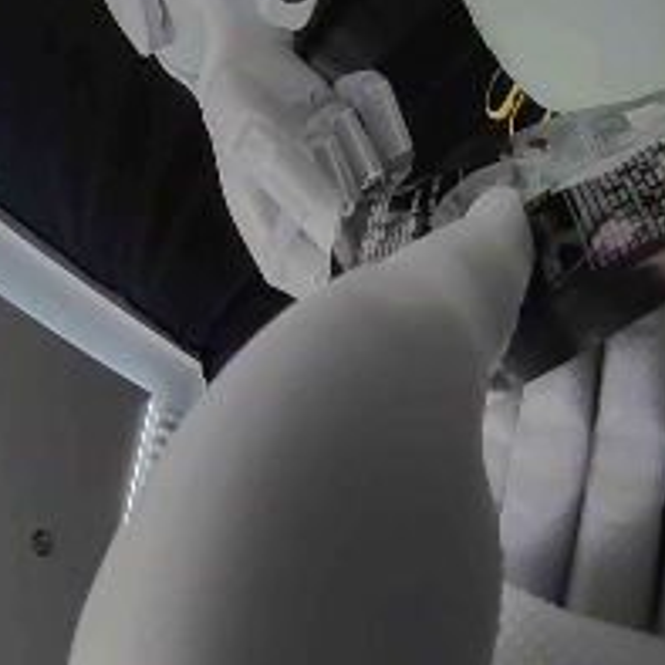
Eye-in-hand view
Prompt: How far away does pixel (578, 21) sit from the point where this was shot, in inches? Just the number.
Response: 5.8

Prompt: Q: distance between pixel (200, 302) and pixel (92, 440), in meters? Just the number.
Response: 0.578

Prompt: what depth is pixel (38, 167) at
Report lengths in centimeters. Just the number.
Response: 138.5

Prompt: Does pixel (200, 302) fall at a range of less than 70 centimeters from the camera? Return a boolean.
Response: false

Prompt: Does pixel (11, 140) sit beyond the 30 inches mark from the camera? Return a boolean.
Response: true

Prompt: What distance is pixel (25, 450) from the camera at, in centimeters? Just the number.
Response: 129.0

